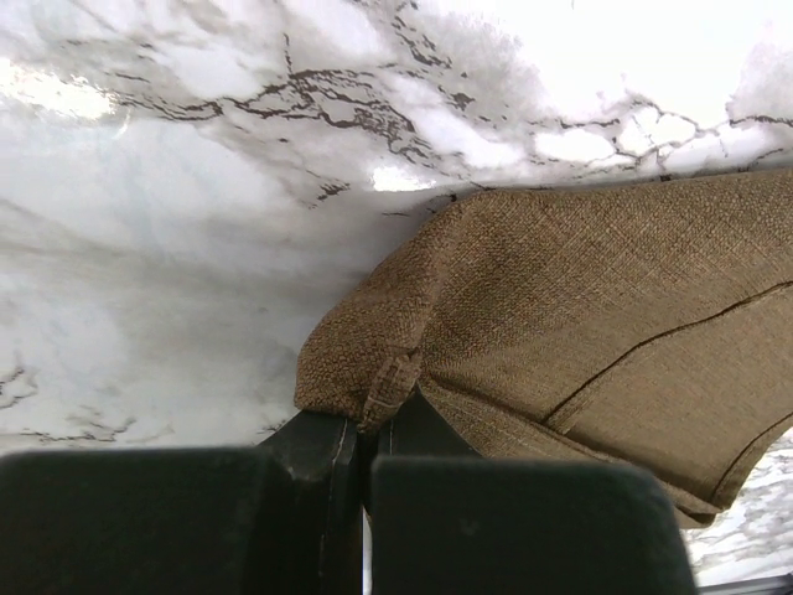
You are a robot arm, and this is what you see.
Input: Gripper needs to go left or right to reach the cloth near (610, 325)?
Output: Right, no doubt.
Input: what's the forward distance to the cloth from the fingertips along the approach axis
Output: Estimated 1.9 centimeters.
